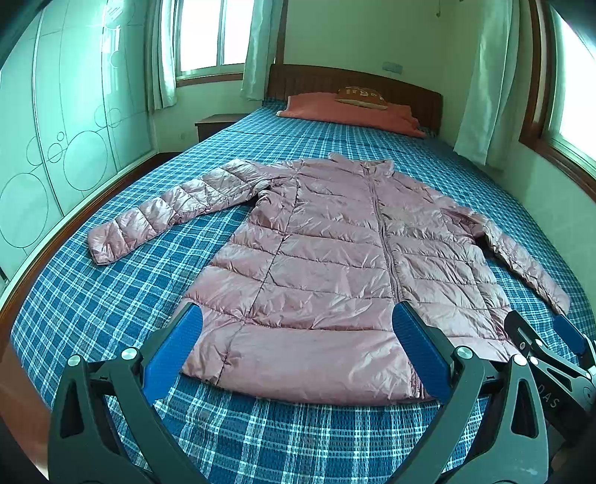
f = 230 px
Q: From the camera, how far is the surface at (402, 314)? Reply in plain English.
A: Measured from the camera, the surface at (402, 314) is 10.0 centimetres away.
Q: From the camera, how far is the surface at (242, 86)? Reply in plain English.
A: Measured from the camera, the surface at (242, 86) is 166.5 centimetres away.
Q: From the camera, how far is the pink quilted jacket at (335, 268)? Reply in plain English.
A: Measured from the camera, the pink quilted jacket at (335, 268) is 33.7 centimetres away.
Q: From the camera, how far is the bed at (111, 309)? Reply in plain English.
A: Measured from the camera, the bed at (111, 309) is 24.4 centimetres away.
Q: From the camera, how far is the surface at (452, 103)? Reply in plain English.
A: Measured from the camera, the surface at (452, 103) is 129.4 centimetres away.
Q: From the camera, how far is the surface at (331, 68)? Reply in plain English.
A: Measured from the camera, the surface at (331, 68) is 154.7 centimetres away.
